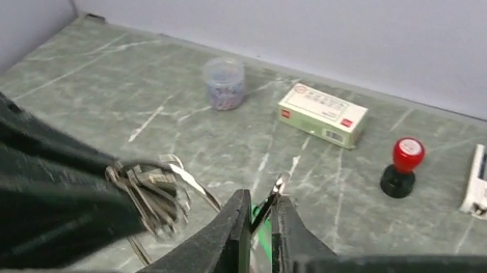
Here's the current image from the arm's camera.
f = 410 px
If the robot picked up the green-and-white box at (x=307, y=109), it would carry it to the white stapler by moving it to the right in the frame.
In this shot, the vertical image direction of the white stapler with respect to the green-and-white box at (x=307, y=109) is down.
